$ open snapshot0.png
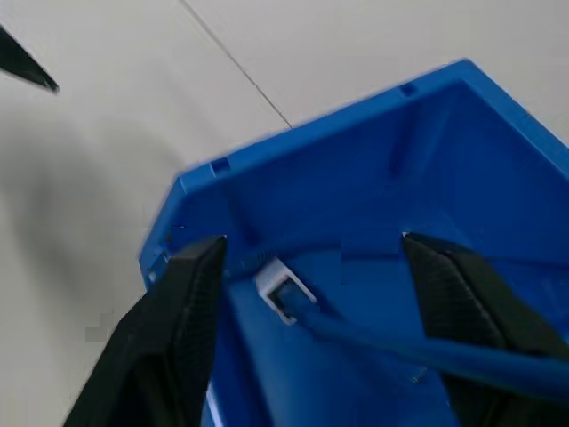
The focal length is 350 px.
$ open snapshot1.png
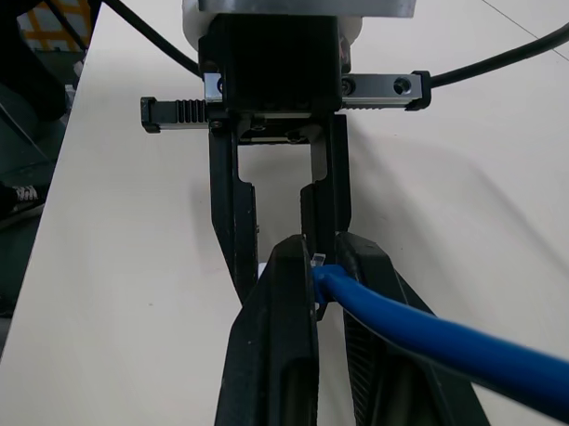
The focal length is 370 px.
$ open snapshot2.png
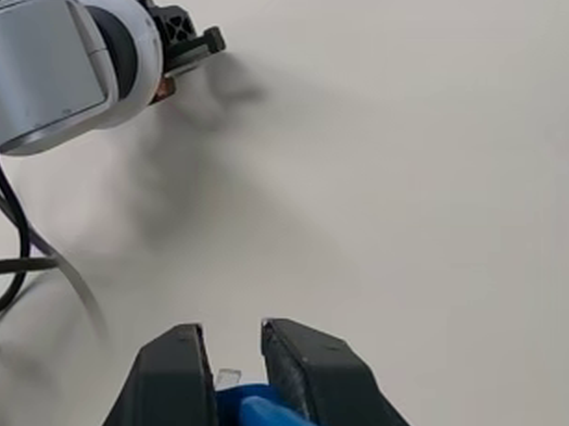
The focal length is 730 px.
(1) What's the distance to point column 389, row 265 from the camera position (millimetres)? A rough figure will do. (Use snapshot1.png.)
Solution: roughly 76mm
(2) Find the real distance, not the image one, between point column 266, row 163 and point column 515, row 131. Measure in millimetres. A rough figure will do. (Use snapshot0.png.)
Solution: roughly 106mm
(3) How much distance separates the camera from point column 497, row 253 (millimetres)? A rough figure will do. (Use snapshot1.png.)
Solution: roughly 193mm
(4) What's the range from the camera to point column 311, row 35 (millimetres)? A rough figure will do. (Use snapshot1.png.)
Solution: roughly 108mm
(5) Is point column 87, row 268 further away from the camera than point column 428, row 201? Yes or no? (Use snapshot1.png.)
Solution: no
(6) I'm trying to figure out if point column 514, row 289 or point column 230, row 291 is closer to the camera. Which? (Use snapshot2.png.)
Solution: point column 514, row 289
